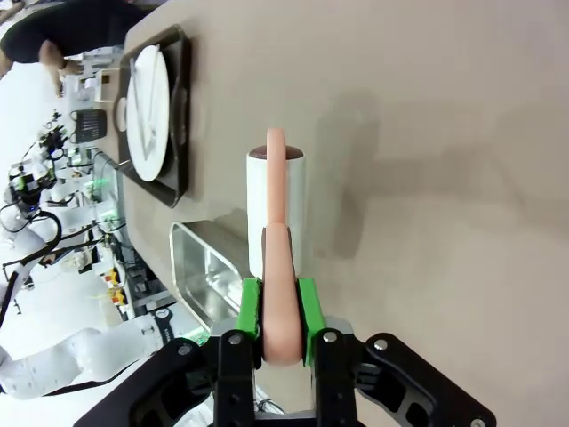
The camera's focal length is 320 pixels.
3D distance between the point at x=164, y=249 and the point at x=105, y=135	168.7 centimetres
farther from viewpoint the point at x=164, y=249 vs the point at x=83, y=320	the point at x=83, y=320
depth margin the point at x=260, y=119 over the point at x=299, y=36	6.3 centimetres
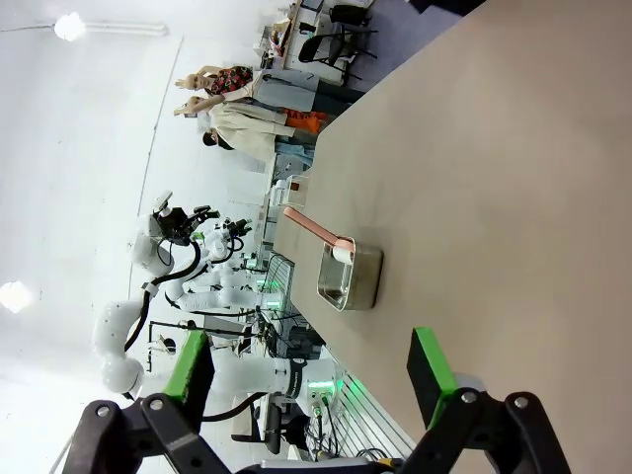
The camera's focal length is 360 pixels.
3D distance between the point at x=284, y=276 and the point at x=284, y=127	133.9 centimetres
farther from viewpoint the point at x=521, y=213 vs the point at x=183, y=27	the point at x=183, y=27
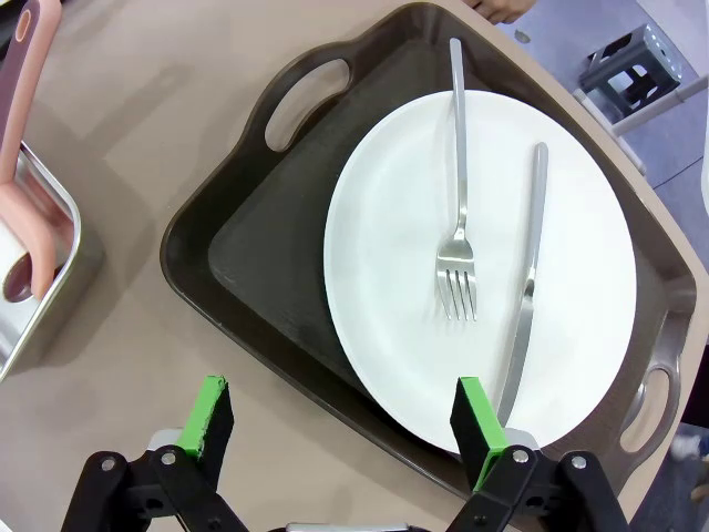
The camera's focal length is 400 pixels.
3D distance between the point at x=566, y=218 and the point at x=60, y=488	42.0 centimetres
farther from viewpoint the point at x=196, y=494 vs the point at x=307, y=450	the point at x=307, y=450
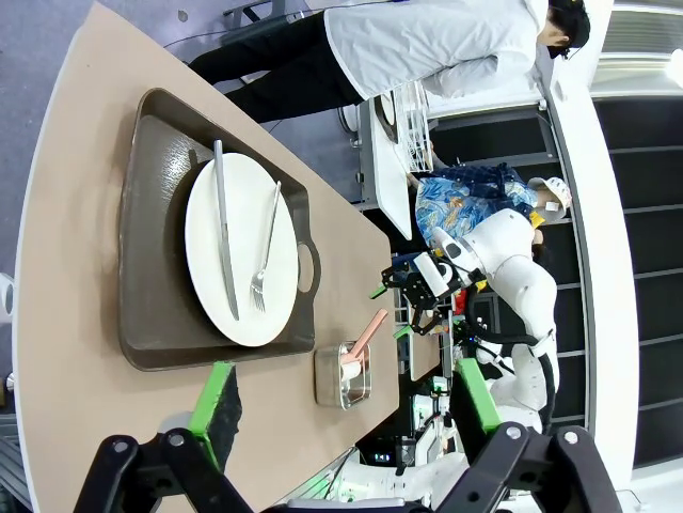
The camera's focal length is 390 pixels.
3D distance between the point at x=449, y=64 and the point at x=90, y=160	102.6 centimetres
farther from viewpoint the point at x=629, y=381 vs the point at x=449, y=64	the point at x=629, y=381
